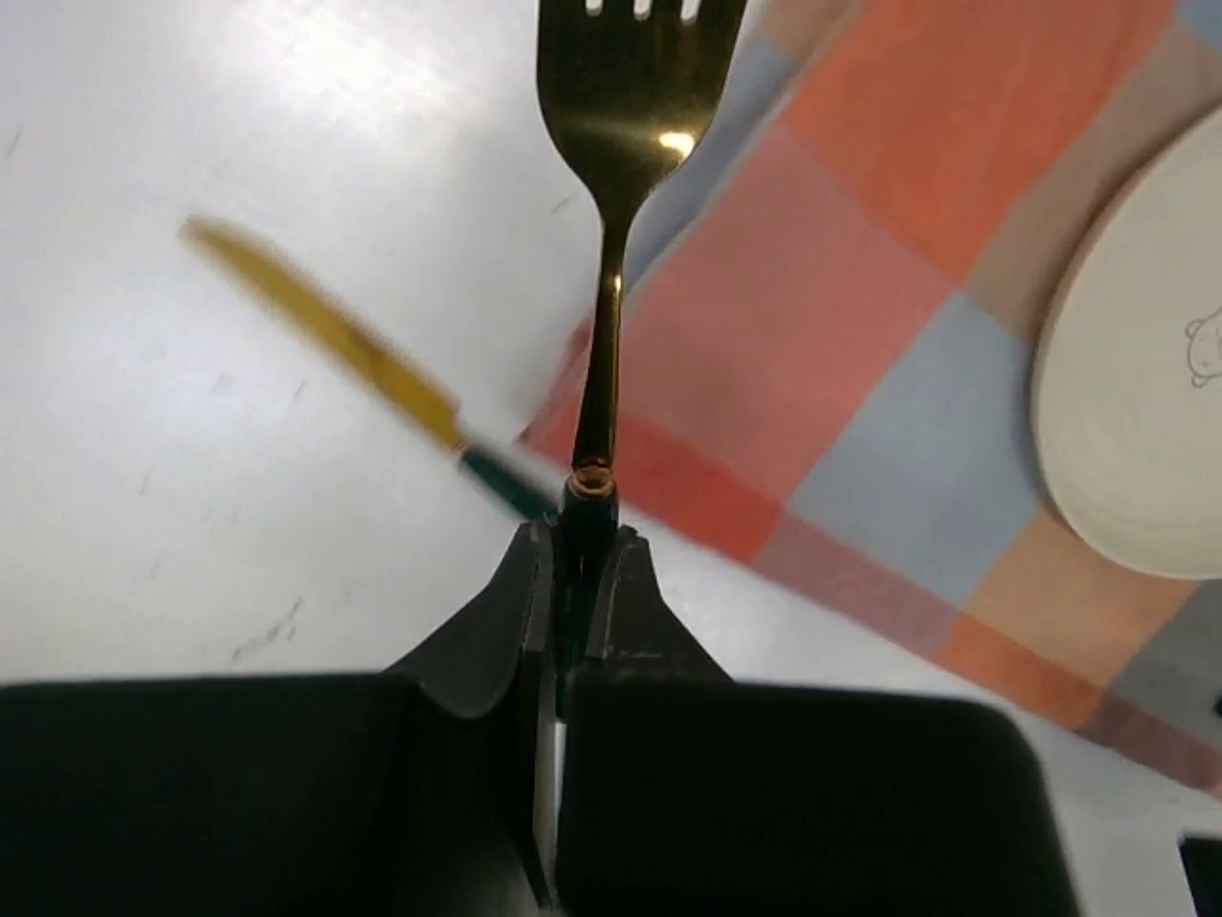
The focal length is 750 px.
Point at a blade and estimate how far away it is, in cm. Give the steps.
Pixel: (249, 258)
Edge pixels: (195, 216), (461, 432)
Apparent size = sqrt((461 - 195)^2 + (432 - 216)^2) = 343 px
True size: about 10.9 cm
Depth = focal length * true size / apparent size = 750 * 10.9 / 343 = 23.8 cm
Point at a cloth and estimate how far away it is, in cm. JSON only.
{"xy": [829, 342], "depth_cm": 27.3}
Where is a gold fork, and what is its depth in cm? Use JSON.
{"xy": [631, 81], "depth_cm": 12.7}
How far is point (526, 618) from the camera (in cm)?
9.8
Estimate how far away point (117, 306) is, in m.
0.243
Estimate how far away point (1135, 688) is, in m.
0.363
